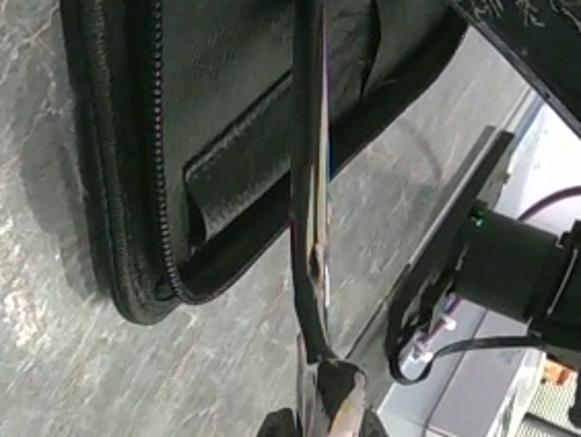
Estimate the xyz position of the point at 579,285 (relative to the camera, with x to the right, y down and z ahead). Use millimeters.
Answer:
(174, 40, 475)

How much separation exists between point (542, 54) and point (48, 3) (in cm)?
18.9

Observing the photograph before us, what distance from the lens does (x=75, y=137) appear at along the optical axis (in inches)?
6.30

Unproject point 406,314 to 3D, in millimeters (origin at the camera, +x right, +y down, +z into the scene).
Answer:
(69, 57, 472)

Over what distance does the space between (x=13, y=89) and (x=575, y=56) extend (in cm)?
19.9

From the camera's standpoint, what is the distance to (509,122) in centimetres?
60.4

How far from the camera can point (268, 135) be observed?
8.34 inches

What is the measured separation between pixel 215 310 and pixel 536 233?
0.32 m

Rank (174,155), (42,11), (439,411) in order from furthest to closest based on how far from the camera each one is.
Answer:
(439,411) > (174,155) > (42,11)

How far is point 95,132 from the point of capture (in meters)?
0.16

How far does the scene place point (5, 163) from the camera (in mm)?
145

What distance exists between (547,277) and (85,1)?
16.13 inches

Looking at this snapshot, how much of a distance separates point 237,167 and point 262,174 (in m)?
0.01

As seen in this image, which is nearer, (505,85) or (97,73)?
(97,73)

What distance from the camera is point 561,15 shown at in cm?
27.5

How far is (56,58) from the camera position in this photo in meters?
0.15

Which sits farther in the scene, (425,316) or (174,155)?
(425,316)

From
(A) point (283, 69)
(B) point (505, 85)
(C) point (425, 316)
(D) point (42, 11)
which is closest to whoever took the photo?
(D) point (42, 11)

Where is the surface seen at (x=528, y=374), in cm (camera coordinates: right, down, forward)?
(28.0, 18.3, 92.3)

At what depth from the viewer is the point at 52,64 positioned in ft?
0.48

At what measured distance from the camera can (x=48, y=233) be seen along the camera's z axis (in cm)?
16.2

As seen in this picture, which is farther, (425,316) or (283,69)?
(425,316)

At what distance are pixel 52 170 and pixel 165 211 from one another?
0.90 inches
